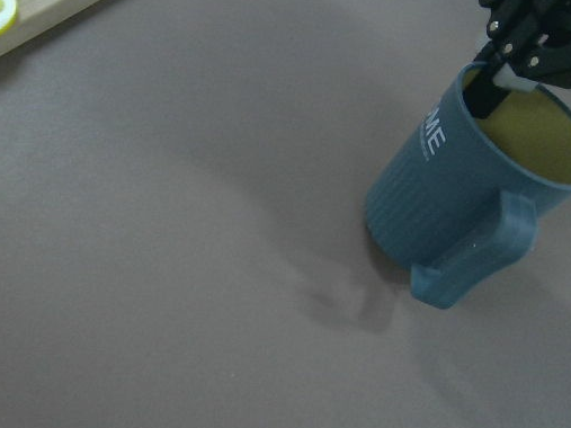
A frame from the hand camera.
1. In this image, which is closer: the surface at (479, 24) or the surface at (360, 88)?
The surface at (360, 88).
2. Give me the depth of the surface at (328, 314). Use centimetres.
29.2 centimetres.
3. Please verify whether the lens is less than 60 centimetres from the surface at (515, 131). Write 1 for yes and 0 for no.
1
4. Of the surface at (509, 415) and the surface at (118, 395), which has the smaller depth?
The surface at (118, 395).
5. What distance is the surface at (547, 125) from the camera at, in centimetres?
28.8 centimetres.
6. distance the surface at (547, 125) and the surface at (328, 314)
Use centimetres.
15.5 centimetres.
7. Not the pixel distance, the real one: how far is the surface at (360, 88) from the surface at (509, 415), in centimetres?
23.3 centimetres.
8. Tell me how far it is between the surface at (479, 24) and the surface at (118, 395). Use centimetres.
41.5 centimetres.
